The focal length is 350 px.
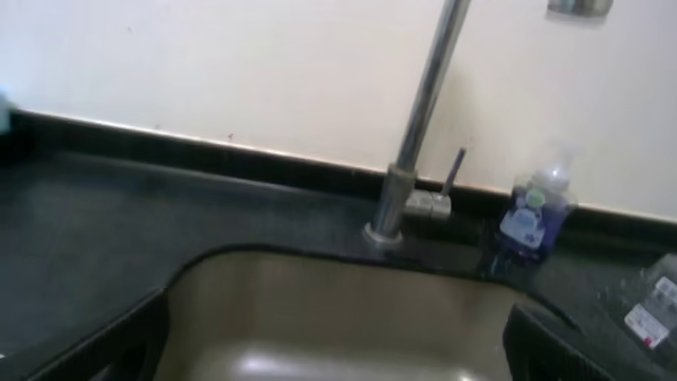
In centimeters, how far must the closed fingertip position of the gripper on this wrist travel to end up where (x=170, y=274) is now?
26.8

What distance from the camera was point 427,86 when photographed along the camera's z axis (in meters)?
0.36

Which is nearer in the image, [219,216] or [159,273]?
[159,273]

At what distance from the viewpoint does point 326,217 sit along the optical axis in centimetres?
44.6

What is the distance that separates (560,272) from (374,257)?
0.813 feet

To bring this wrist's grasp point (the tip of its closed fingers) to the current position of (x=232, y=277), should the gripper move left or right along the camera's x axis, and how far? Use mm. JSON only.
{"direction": "left", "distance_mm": 105}

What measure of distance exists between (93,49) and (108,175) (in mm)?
156

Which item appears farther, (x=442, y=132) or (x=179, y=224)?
(x=442, y=132)

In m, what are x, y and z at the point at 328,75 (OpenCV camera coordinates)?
(-0.011, -0.151, 0.443)

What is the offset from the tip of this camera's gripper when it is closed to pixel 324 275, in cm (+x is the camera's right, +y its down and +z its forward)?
(-1.3, 5.5, 26.2)

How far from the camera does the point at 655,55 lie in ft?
1.46

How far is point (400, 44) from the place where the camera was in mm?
428

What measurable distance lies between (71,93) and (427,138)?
47.7 centimetres

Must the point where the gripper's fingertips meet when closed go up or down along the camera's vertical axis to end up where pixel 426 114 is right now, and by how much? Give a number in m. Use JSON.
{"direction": "up", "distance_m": 0.114}

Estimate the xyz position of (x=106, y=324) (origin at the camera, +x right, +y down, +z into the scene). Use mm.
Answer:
(-53, 30, 79)

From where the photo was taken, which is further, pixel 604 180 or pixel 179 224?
pixel 604 180

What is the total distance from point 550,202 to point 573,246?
12.8 centimetres

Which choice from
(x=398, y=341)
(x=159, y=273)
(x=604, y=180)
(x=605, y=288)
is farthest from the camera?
(x=604, y=180)

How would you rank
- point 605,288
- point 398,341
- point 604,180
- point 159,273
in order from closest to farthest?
point 159,273 → point 398,341 → point 605,288 → point 604,180

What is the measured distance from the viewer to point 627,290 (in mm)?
374

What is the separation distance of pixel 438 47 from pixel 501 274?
0.27 metres

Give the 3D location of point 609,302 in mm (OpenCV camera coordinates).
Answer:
(309, 122, 388)

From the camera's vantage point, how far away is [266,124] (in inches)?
18.54

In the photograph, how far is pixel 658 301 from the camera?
343mm

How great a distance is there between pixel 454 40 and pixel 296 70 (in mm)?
193

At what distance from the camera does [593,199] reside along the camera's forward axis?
0.54 meters

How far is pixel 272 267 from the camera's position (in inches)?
14.10
